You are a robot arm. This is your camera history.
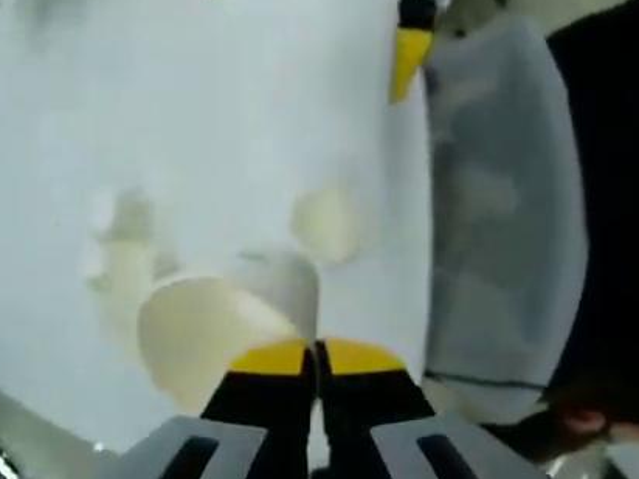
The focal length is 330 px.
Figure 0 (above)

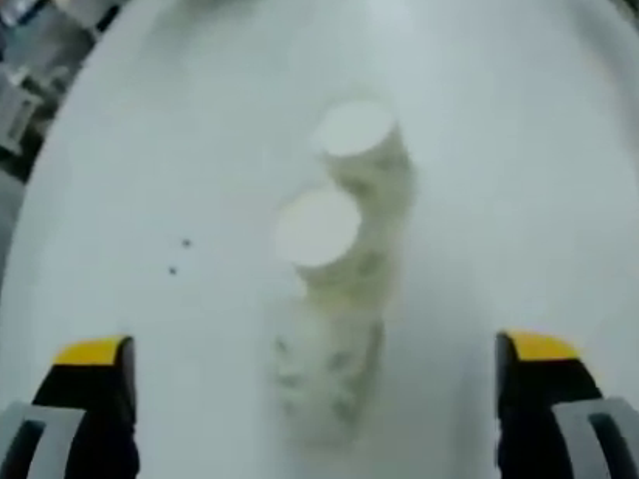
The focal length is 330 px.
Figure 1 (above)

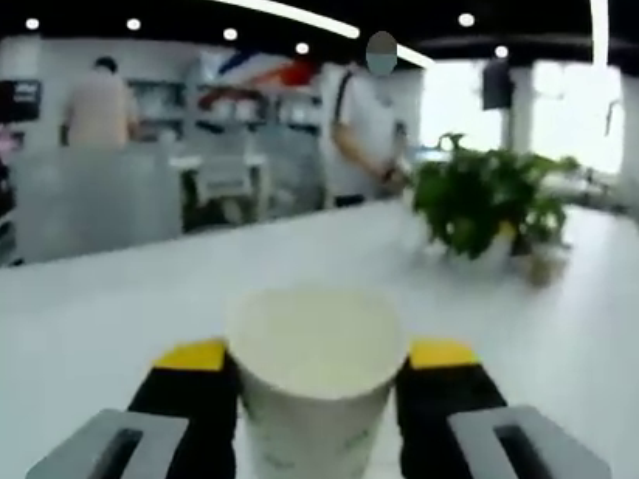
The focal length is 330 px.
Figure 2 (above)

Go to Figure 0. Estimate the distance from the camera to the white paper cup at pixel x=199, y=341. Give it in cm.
10.5 cm
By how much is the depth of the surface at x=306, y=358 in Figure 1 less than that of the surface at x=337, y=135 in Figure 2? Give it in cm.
119.3 cm
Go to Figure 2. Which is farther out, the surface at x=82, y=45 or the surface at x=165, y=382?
the surface at x=82, y=45
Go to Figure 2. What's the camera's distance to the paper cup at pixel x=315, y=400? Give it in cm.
7.8 cm
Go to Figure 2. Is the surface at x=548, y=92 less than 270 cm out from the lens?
no
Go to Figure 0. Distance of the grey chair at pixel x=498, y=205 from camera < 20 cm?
no
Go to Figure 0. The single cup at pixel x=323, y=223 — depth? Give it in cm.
31.9 cm
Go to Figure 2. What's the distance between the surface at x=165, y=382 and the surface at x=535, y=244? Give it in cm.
72.3 cm
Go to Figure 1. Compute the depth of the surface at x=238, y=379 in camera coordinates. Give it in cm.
25.0 cm
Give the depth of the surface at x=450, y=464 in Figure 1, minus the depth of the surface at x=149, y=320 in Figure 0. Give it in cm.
7.3 cm
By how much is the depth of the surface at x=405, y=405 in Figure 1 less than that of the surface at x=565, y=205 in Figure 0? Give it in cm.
5.3 cm
